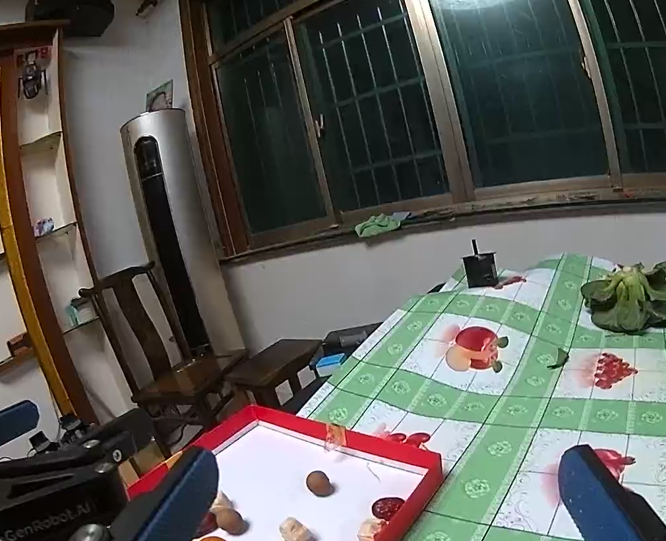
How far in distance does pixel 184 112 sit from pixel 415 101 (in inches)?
50.45

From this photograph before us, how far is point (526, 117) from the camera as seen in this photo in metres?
1.420

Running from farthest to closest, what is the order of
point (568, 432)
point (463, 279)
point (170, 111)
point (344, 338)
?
point (170, 111) → point (344, 338) → point (463, 279) → point (568, 432)

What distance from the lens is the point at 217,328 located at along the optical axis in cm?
198.4

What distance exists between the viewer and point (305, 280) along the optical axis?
1.969 meters

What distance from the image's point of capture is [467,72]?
149.5 centimetres

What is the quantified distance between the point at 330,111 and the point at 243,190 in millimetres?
666

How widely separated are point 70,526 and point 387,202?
6.176 feet

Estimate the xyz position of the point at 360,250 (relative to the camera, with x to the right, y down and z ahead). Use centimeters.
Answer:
(11.7, -8.8, 176.4)

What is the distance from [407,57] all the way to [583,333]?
156.8 centimetres

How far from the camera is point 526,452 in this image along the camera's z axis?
313 millimetres

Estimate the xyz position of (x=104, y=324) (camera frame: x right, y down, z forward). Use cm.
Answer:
(-98.8, 19.1, 153.8)

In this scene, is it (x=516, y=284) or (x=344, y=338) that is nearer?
(x=516, y=284)

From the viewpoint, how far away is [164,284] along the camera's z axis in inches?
73.75

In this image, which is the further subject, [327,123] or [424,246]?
[327,123]

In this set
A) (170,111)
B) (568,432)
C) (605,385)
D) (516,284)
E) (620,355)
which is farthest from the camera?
(170,111)

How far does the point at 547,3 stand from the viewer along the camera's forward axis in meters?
1.229

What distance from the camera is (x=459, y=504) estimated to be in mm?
277

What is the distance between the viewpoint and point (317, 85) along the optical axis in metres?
1.881

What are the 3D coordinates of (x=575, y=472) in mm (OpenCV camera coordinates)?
(63, 52, 83)

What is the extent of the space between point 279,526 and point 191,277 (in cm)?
173.3

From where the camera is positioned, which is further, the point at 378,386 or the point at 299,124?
the point at 299,124

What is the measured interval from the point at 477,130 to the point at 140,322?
1643 millimetres
